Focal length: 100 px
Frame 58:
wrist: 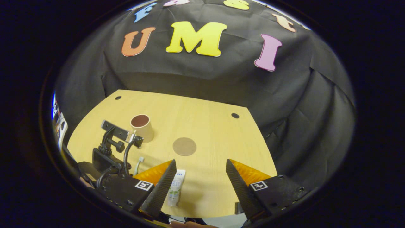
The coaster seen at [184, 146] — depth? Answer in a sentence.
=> The coaster seen at [184, 146] lies at roughly 15.0 inches from the camera.
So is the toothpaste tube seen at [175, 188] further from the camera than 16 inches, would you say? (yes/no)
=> no
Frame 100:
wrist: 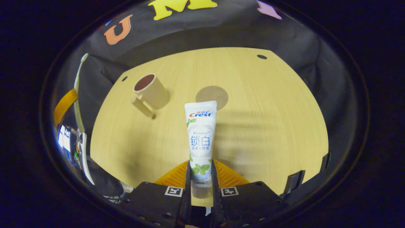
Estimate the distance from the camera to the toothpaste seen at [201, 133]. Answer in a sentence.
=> The camera is separated from the toothpaste seen at [201, 133] by 4.7 inches.
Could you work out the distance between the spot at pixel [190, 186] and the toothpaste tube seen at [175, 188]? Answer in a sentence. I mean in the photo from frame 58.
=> The estimated distance from the toothpaste tube seen at [175, 188] to the spot at pixel [190, 186] is 1.8 inches.
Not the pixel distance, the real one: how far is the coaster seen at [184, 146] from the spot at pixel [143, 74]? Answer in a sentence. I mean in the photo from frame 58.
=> The actual distance between the coaster seen at [184, 146] and the spot at pixel [143, 74] is close to 25.9 inches.
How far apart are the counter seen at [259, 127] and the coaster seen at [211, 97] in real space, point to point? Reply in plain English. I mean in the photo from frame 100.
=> Straight-line distance, the counter seen at [259, 127] to the coaster seen at [211, 97]: 6.4 inches.
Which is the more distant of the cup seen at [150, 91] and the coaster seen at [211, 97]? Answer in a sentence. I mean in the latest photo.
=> Seen from the camera, of the cup seen at [150, 91] and the coaster seen at [211, 97] the further one is the coaster.
